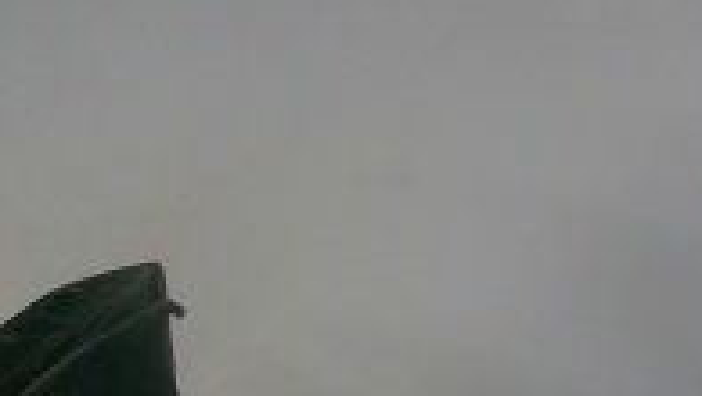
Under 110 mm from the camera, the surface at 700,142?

No.

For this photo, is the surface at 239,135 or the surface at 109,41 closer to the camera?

The surface at 239,135.

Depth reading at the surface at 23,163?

302 mm.

